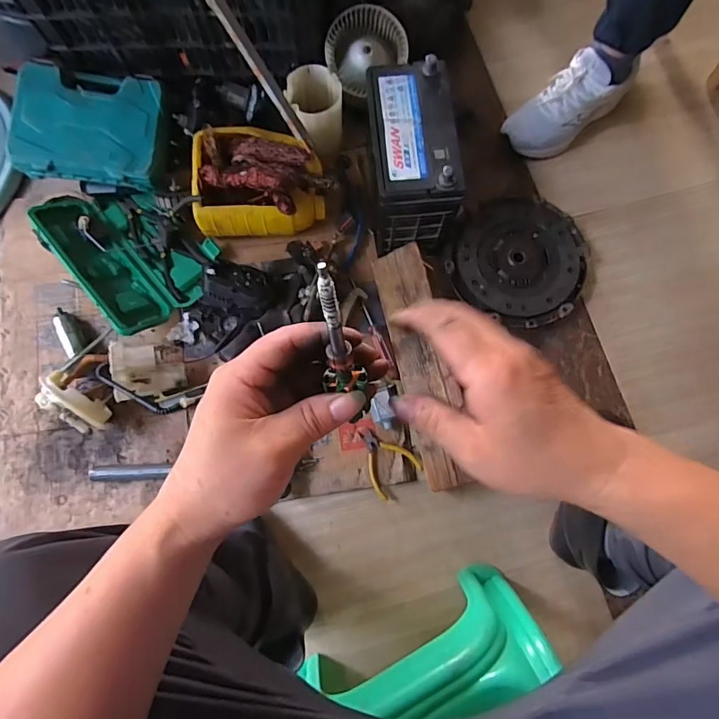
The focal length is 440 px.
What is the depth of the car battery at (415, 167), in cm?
74.1
